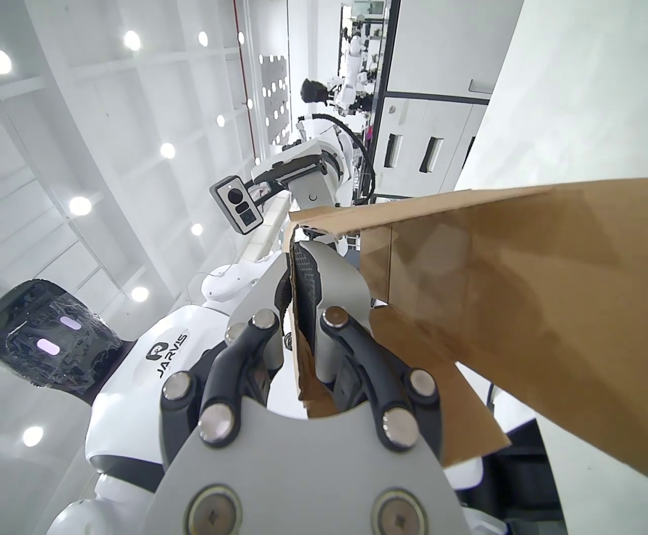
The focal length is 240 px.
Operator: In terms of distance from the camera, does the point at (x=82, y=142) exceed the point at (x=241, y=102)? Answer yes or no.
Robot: No.
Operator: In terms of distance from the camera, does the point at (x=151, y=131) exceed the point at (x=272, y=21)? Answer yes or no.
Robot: No.
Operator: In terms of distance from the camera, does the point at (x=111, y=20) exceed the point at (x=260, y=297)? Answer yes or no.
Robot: Yes.
